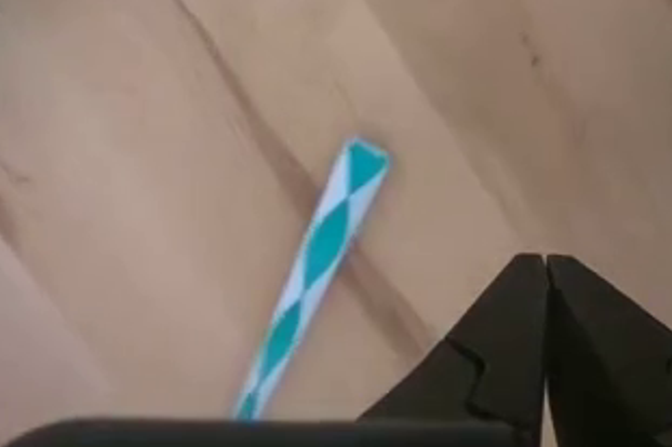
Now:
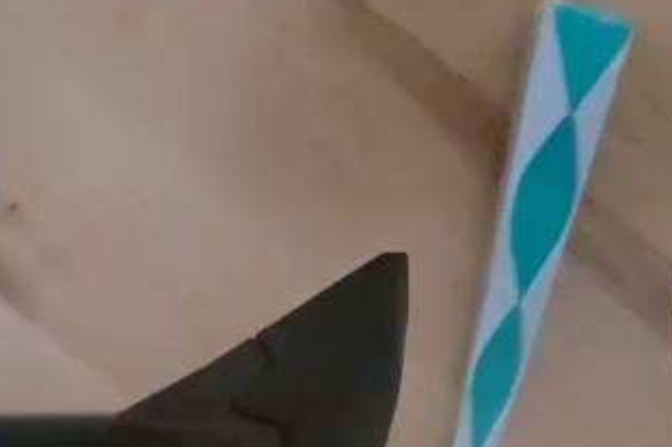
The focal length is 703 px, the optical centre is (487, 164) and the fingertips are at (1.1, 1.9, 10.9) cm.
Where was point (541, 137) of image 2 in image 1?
[331, 207]
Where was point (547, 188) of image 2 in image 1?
[328, 236]
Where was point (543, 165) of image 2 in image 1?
[329, 225]
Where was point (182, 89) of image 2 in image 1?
[144, 135]
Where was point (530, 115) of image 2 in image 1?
[328, 196]
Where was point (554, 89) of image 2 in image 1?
[342, 185]
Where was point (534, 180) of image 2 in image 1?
[322, 230]
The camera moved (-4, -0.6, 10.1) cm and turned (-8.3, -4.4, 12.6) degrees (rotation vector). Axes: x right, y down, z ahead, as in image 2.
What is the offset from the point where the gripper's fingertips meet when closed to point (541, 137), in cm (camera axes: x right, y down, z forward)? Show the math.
Same point in image 1: (331, 207)
Lens distortion: small
Without the rotation = (331, 207) rotated by (8.3, 4.4, -12.6) degrees = (388, 133)
Disparity in x = 388 − 541 = -153 px
Pixels from centre = 388 − 487 = -99 px
Depth = (focal length × move right − pixels from centre × move ahead) / disparity = (703 × (-4) − (-99) × 10.1) / (-153) = (-2812 − (-999.9)) / (-153) = -1812.1 / (-153) = 11.8 cm
Right of the camera = (x − centre x) × depth / focal length = (541 − 487) × 11.8 / 703 = 0.9 cm
Down from the camera = (y − centre y) × depth / focal length = (137 − 164) × 11.8 / 703 = -0.5 cm
Offset = (right, down, depth) − fingertips = (0.9, -0.5, 11.8) − (1.1, 1.9, 10.9) = (-0.2, -2.4, 0.9) cm
Is that point where the fingertips would close? no
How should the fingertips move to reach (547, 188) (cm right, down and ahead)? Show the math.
Same point in image 1: (328, 236)
Lens distortion: small
Without the rotation = (328, 236) rotated by (8.3, 4.4, -12.6) degrees = (393, 161)
Disparity in x = 393 − 547 = -154 px
Pixels from centre = 393 − 487 = -94 px
Depth = (focal length × move right − pixels from centre × move ahead) / disparity = (703 × (-4) − (-94) × 10.1) / (-154) = (-2812 − (-949.4)) / (-154) = -1862.6 / (-154) = 12.1 cm
Right of the camera = (x − centre x) × depth / focal length = (547 − 487) × 12.1 / 703 = 1.0 cm
Down from the camera = (y − centre y) × depth / focal length = (188 − 164) × 12.1 / 703 = 0.4 cm
Offset = (right, down, depth) − fingertips = (1.0, 0.4, 12.1) − (1.1, 1.9, 10.9) = (-0.1, -1.5, 1.2) cm
Is that point where the fingertips would close? no
